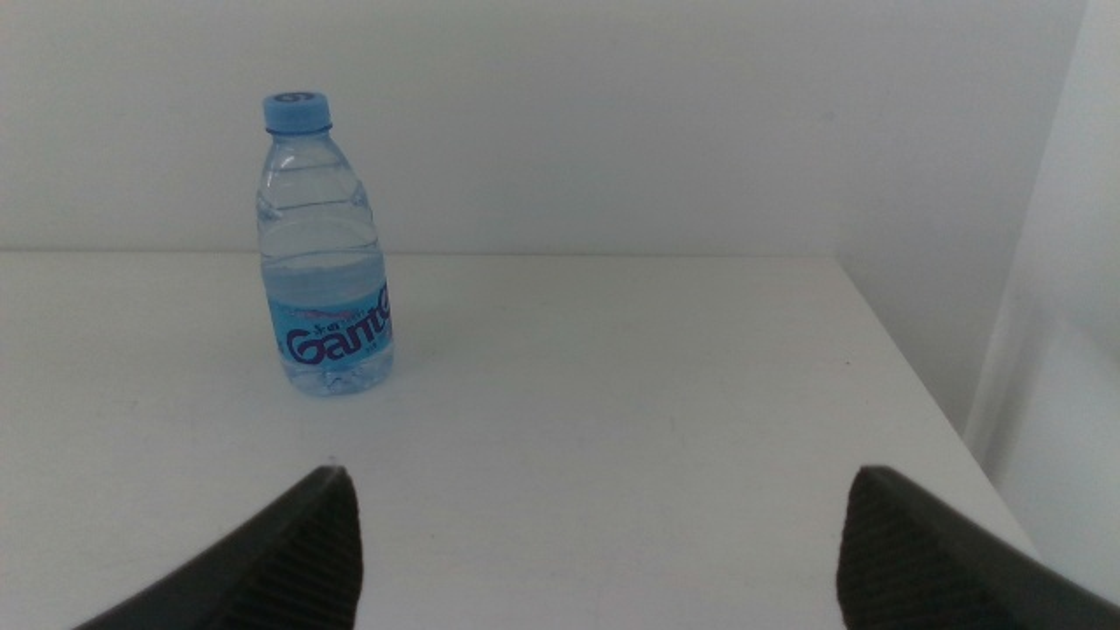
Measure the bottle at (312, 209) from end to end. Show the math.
True span ≈ 16.7 cm
Opposite edges: (293, 93), (343, 393)
Span in pixels = √((343 − 293)² + (393 − 93)²) = 304 px
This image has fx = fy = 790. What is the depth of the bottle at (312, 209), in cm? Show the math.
Distance = focal length × true span / span in pixels = 790 × 16.7 / 304 = 43.4 cm
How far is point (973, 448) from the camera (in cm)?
69.9
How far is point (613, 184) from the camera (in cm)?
61.5
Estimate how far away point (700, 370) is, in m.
0.49
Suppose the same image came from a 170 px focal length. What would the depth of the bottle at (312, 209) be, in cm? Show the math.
Distance = focal length × true span / span in pixels = 170 × 16.7 / 304 = 9.3 cm
